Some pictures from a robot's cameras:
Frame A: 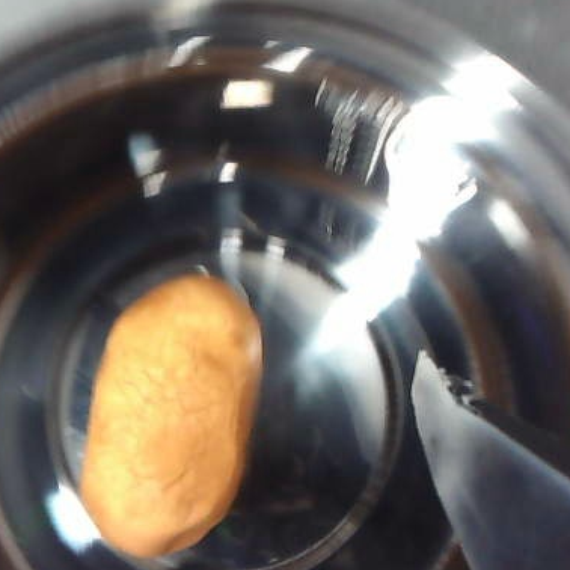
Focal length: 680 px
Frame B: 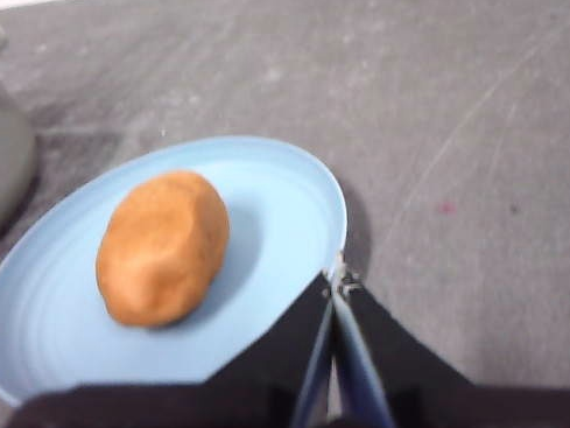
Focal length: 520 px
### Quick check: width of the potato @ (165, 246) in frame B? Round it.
6 cm

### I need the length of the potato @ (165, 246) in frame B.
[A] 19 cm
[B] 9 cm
B

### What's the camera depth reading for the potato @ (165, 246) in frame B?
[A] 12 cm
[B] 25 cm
B

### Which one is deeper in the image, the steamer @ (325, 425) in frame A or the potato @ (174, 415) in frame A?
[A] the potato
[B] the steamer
B

